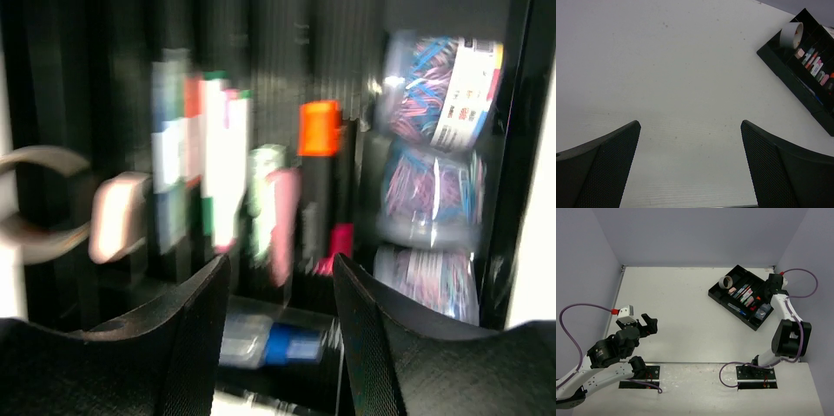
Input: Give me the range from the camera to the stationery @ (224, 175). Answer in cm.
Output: 27.7 centimetres.
